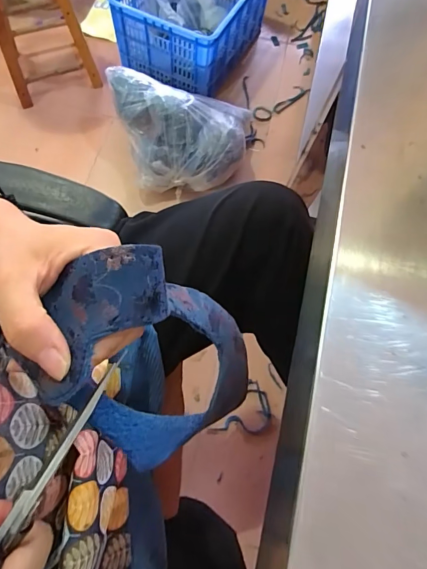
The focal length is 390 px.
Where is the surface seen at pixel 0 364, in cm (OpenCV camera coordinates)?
(-19.0, 6.7, 33.9)

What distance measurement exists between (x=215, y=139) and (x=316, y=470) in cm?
93.1

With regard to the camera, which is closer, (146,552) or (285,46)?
(146,552)

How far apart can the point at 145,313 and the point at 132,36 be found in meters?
1.26

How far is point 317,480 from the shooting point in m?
0.21

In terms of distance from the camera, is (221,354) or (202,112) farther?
(202,112)

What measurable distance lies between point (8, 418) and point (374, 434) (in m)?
0.28

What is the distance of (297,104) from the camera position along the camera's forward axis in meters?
1.31

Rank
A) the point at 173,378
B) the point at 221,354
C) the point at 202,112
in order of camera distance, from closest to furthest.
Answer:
the point at 221,354 < the point at 173,378 < the point at 202,112

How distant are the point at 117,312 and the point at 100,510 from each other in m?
0.27

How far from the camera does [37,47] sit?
4.215 ft

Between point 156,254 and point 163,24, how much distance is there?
3.682ft

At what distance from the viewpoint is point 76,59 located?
1.29m

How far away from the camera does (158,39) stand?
1.08 meters

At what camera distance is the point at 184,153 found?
1018 millimetres

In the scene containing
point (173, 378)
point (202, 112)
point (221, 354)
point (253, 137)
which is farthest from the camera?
point (253, 137)

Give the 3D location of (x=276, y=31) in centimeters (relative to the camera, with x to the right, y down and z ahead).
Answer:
(24.4, -99.9, 141.5)

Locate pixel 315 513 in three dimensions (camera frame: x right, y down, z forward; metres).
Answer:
(0.047, 0.106, 0.208)

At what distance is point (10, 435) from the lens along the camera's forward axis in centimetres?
32.4

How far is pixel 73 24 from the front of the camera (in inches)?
41.74

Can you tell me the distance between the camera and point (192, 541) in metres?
0.59

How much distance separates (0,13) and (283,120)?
92.0 centimetres

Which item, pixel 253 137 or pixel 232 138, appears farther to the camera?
pixel 253 137
